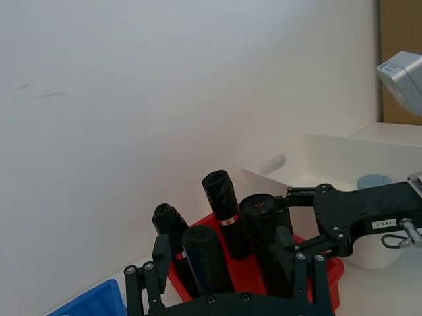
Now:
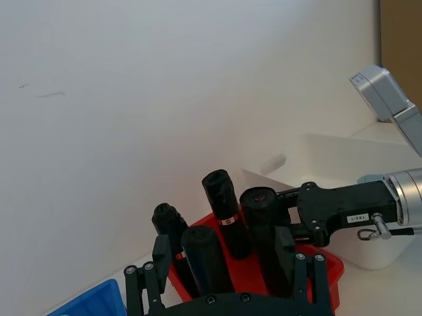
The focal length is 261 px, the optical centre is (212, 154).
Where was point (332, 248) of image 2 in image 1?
hidden
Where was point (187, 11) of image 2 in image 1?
[187, 12]
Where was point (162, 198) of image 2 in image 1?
[162, 198]
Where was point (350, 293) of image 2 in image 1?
[350, 294]
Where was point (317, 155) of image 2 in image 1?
[317, 156]
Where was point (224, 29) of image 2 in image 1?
[224, 30]
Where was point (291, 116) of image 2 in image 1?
[291, 116]
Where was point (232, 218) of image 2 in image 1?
[232, 219]
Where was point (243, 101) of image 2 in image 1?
[243, 101]
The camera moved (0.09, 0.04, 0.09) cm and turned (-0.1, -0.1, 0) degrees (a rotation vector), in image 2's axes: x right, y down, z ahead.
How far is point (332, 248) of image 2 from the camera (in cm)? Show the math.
Match in image 1: hidden, so can't triangulate
Estimated depth ≈ 39.9 cm
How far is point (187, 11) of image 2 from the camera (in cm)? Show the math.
Match in image 1: (187, 12)
Lens distortion: small
Without the rotation = (187, 12) rotated by (0.1, 0.1, 0) degrees = (187, 11)
Shift in x = 187 - 187 = 0 px, too small to triangulate
Estimated depth ≈ 49.3 cm
